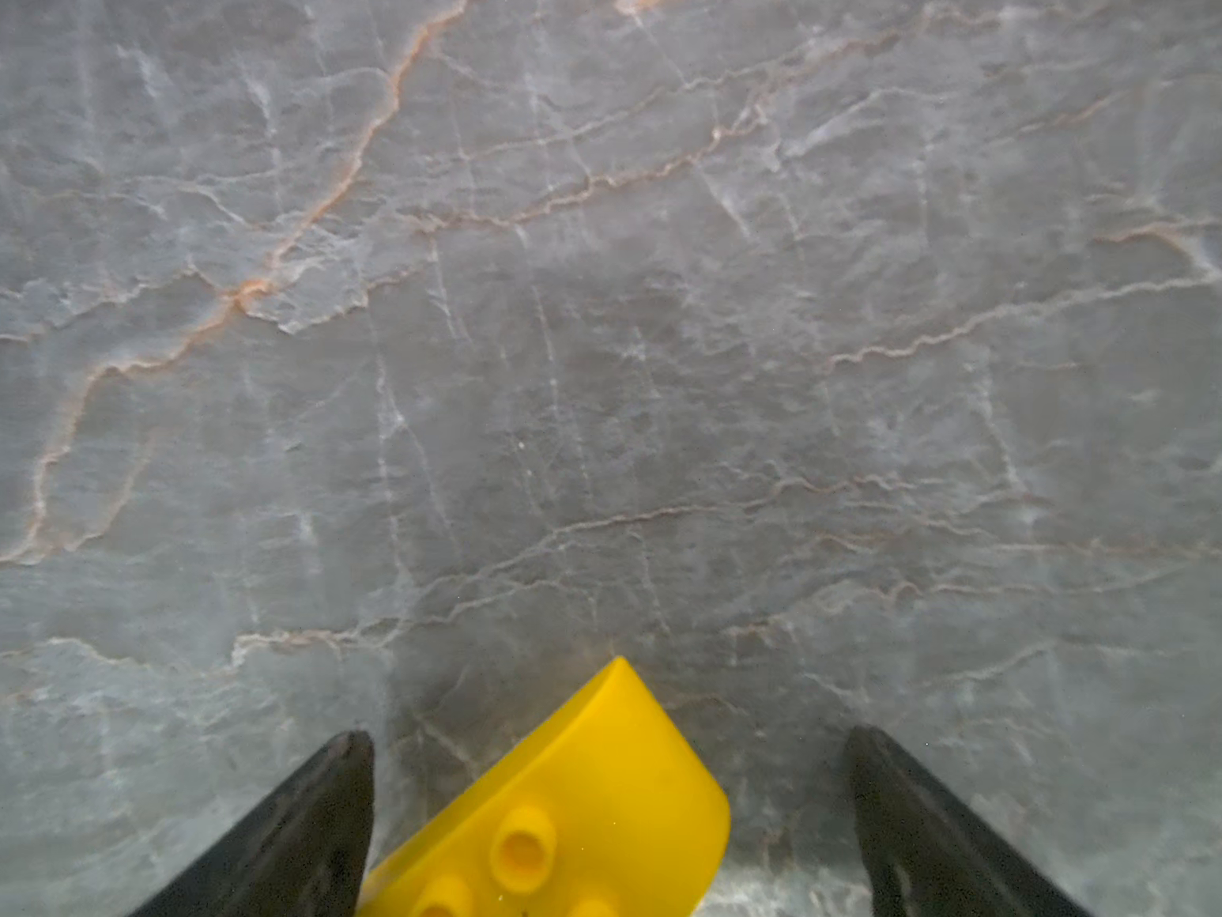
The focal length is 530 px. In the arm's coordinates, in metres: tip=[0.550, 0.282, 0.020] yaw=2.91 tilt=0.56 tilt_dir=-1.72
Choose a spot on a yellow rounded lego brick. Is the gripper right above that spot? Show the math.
Yellow rounded lego brick: at (568, 822)
Where the gripper would land: (616, 760)
Error right in the image: about -0.006 m
Error up in the image: about -0.004 m
Image right, in the arm's axes = (cos(yaw), sin(yaw)) = (cos(2.91), sin(2.91)) = (-0.973, 0.230)
Image up, in the arm's axes = (-sin(yaw), cos(yaw)) = (-0.230, -0.973)
Move = error right * image right + error up * image up = -0.006 * (-0.973, 0.230) + (-0.004) * (-0.230, -0.973) = (0.007, 0.003) m
Goal = tip + move = (0.550, 0.282) + (0.007, 0.003) = (0.557, 0.285) m
Length of the move = sqrt(0.007^2 + 0.003^2) = 0.008 m
Lined up (within 0.02 m)? 0.008 < 0.02, so yes
